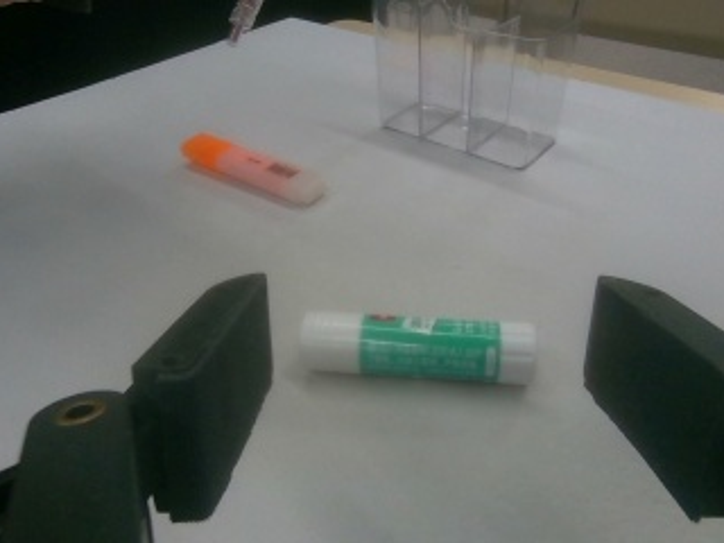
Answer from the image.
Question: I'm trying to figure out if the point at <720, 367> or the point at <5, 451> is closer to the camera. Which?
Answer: point at <720, 367>

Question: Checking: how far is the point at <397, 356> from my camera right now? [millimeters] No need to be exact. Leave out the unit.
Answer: 199

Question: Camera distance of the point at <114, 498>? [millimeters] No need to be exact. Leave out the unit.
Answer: 49

